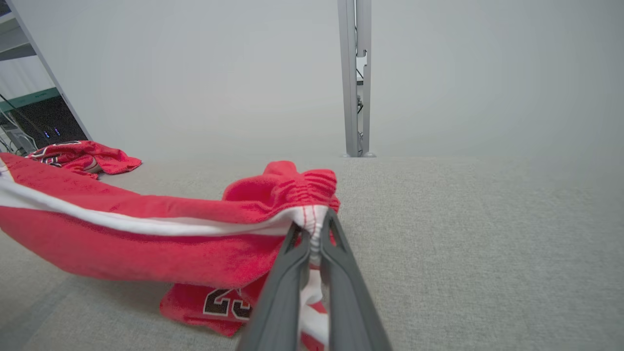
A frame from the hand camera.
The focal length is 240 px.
For the surface at (93, 334) and the surface at (54, 136), which is farther from the camera?
The surface at (54, 136)
For the surface at (473, 255) and the surface at (467, 322), which is farther from the camera?
The surface at (473, 255)
For the surface at (84, 23) and the surface at (436, 333), which is farther from the camera?
The surface at (84, 23)
Checking: how far is the surface at (368, 234) from my camera right now, in centimetres?
23.4 cm
Work out how far the surface at (467, 322) is from the surface at (54, 136). I need it in centimetres.
182.9 cm
I want to know how far the surface at (436, 333) is from the surface at (93, 334). I need it in centimetres.
25.5 cm
